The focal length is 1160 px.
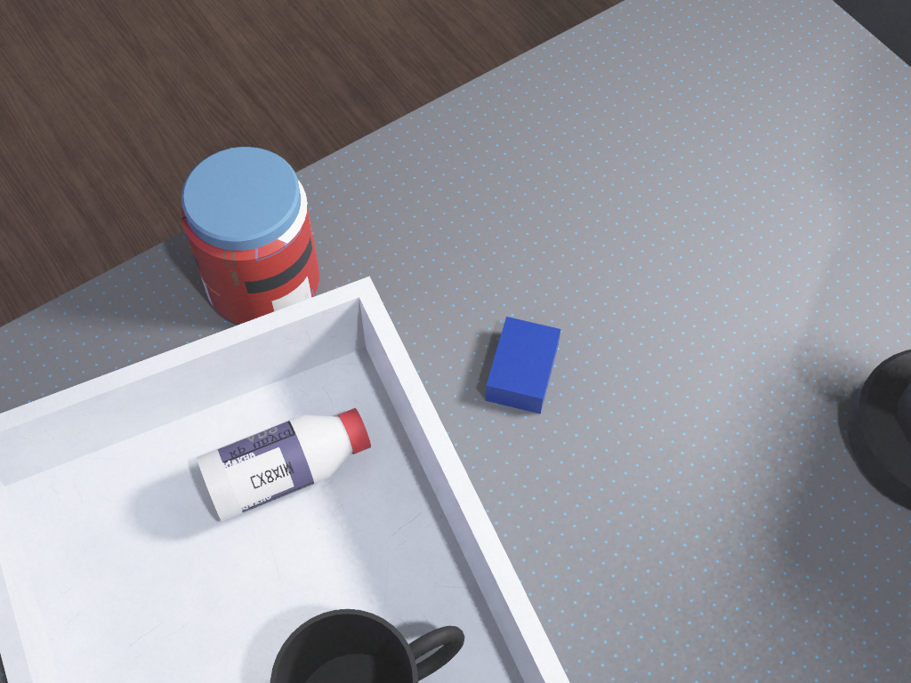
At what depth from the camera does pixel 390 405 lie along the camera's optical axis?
85.2 centimetres

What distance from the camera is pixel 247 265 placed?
2.650 feet

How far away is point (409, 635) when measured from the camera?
769 millimetres

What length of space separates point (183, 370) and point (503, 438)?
231mm

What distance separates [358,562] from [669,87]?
0.50 meters

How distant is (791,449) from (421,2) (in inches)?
65.60

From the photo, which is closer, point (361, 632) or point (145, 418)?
point (361, 632)

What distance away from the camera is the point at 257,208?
799 mm

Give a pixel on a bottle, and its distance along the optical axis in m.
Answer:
(280,460), 0.781 m

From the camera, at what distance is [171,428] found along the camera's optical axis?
0.84 metres

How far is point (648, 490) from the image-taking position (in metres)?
0.82

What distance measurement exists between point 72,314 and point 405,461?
0.937 ft

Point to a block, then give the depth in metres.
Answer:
(522,365), 0.845 metres

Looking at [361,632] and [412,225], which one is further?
[412,225]

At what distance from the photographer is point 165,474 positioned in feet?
2.71

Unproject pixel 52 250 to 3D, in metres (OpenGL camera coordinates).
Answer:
(-0.694, 0.157, -2.003)

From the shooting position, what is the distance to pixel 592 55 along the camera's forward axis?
102.6 cm

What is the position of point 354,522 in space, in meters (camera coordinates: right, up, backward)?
(-0.070, -0.126, -0.807)

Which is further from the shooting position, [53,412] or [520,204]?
[520,204]
